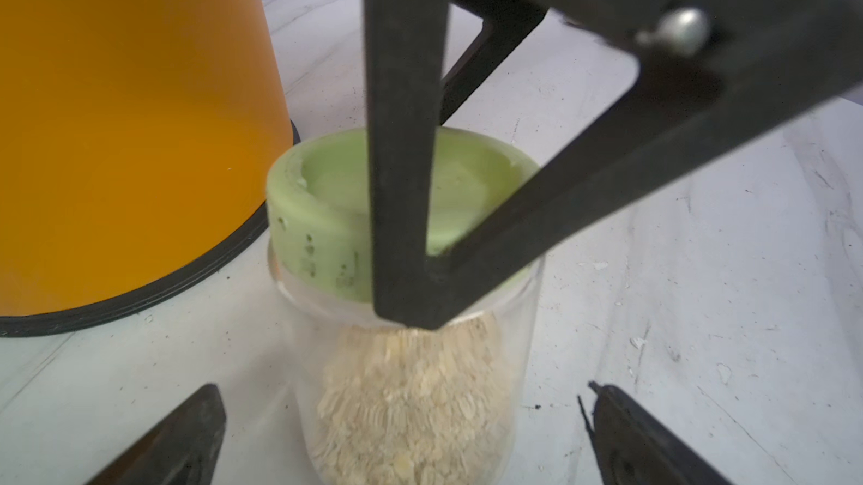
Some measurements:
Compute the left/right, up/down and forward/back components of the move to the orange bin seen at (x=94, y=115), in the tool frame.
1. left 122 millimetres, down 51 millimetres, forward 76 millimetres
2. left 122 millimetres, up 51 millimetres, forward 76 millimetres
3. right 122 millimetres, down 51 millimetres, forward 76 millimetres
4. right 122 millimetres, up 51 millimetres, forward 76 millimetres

2. left 122 millimetres, up 51 millimetres, forward 76 millimetres

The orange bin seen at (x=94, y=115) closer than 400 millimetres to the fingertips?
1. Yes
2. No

1. Yes

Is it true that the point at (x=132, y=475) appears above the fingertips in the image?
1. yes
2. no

2. no

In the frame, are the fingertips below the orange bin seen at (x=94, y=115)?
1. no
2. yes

2. yes

